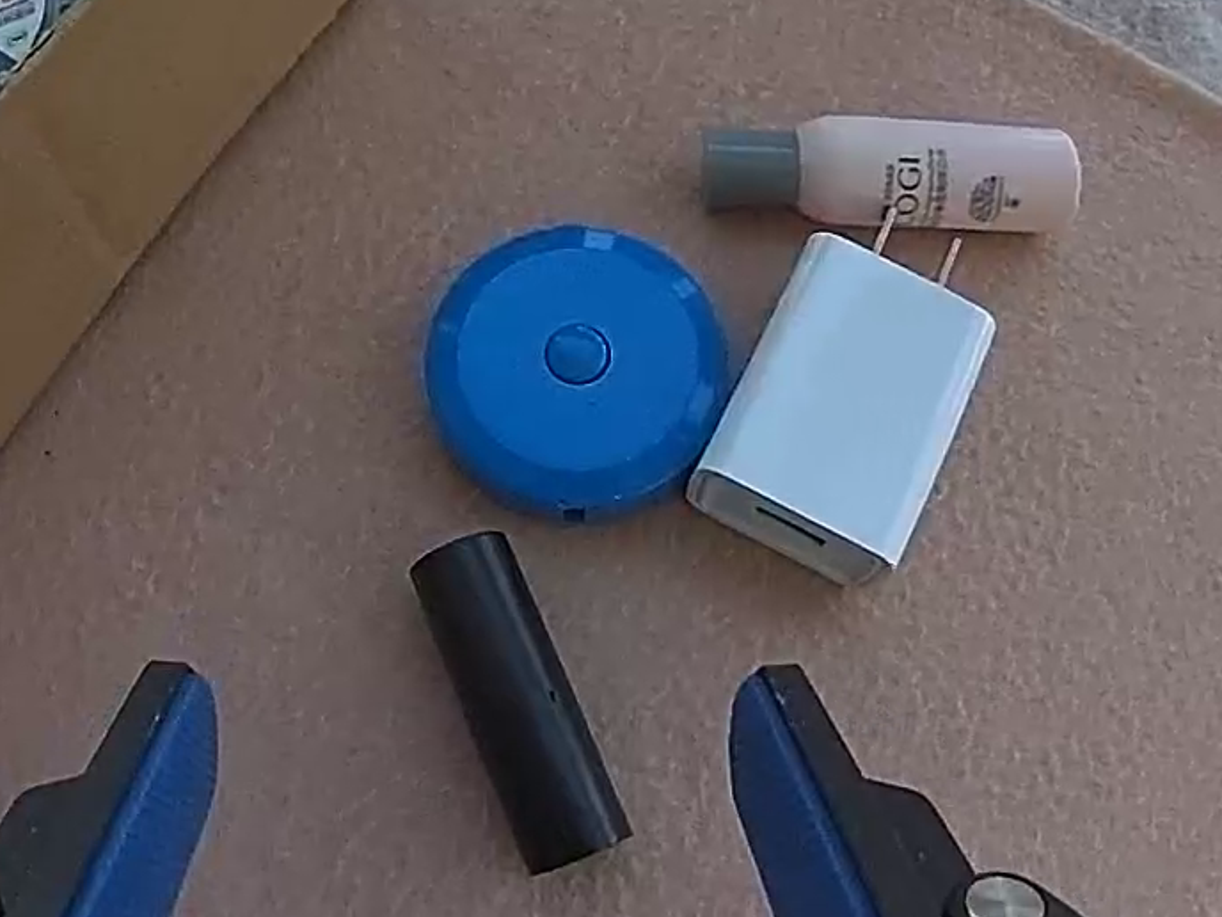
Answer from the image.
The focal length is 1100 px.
Q: If this photo were flipped left-to-right, on which side would the white charger appear, left or right?
A: left B: right
A: A
Q: Was the camera aimed too far right to have the white charger centred?
A: no B: yes
A: A
Q: If you crop this photo a little at a time from the bottom edge, which of the white charger or the black cylinder @ <528, 725> gets cut off first?
A: the black cylinder B: the white charger
A: A
